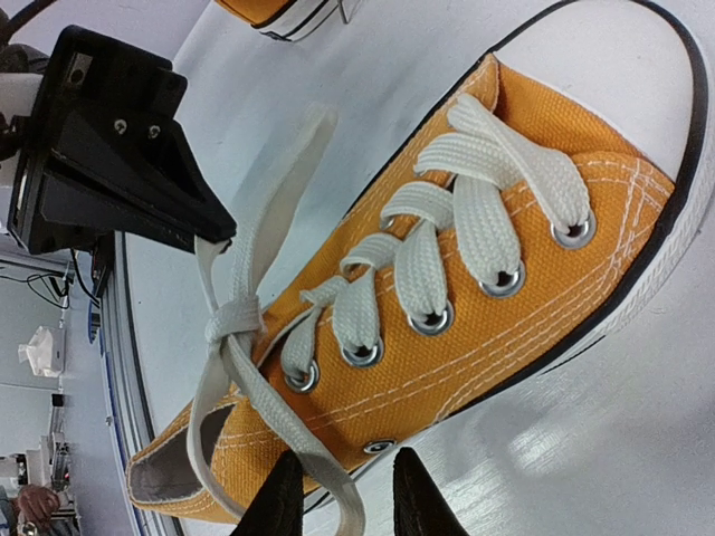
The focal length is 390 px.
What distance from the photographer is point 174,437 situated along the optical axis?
13.0 centimetres

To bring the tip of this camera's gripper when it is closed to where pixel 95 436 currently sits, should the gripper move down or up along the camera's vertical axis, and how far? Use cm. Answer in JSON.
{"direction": "down", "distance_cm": 17.5}

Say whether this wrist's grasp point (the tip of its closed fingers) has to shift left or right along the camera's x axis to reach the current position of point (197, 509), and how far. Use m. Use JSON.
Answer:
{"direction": "left", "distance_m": 0.055}

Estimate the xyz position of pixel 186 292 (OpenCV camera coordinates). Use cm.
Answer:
(-12.4, 1.8, 27.5)

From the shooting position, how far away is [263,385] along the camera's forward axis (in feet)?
0.289

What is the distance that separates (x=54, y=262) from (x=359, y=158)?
0.776m

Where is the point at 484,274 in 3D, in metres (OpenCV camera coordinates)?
(0.026, 0.001, 0.070)

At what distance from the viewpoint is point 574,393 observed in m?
0.095

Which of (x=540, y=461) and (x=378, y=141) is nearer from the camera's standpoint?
(x=540, y=461)

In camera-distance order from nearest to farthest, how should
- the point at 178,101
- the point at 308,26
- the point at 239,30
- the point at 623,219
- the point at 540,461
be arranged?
the point at 623,219, the point at 540,461, the point at 178,101, the point at 308,26, the point at 239,30

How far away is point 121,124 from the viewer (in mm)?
133

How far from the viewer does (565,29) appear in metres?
0.072

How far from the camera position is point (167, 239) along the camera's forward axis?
0.127 metres

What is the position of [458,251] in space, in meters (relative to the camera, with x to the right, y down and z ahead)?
(0.022, -0.003, 0.074)

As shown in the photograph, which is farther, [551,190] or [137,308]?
[137,308]

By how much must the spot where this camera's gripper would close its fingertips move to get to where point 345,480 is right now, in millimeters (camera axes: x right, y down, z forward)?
(-3, 2, -7)

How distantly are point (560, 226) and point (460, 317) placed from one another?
0.087ft

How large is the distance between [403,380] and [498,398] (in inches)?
1.96

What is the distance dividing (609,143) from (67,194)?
16.7 cm

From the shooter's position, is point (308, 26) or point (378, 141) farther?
point (308, 26)

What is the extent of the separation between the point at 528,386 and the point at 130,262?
438mm

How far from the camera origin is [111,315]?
0.395m

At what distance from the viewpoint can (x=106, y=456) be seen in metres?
0.365

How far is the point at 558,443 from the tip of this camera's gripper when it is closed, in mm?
60

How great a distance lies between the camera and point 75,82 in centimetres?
11.7

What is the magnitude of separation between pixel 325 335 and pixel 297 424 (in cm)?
2.3

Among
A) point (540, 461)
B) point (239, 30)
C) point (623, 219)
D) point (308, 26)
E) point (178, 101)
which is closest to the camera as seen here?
point (623, 219)
